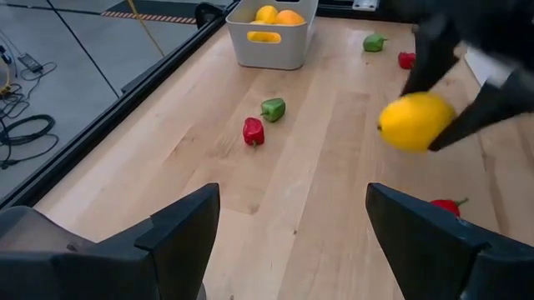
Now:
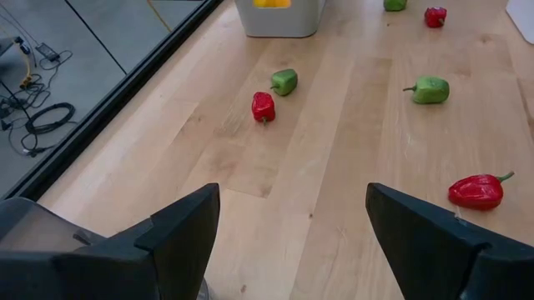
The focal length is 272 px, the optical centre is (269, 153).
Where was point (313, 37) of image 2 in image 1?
[300, 70]
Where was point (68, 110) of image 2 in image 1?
[47, 122]
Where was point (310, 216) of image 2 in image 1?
[295, 232]
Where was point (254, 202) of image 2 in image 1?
[242, 219]
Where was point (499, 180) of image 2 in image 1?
[456, 204]
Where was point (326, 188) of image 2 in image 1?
[309, 208]
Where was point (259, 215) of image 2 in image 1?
[247, 231]
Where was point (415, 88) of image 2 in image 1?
hidden
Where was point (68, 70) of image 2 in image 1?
[50, 81]
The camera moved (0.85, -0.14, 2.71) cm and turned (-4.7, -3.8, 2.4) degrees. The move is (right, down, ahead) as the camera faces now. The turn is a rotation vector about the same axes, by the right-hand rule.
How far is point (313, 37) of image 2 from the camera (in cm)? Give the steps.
In image 1: (300, 70)
Lens distortion: small
Corrected for the turn = (300, 70) rotated by (4.7, 3.8, -2.4) degrees = (316, 42)
Parallax in y = 42 - 37 = 5 px, too small to triangulate
Estimated depth ~ 43.8 cm
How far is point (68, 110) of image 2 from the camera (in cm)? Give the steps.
In image 1: (47, 122)
Lens distortion: small
Corrected for the turn = (47, 122) rotated by (4.7, 3.8, -2.4) degrees = (72, 110)
Parallax in x = 72 - 68 = 4 px, too small to triangulate
Estimated depth ~ 185.6 cm
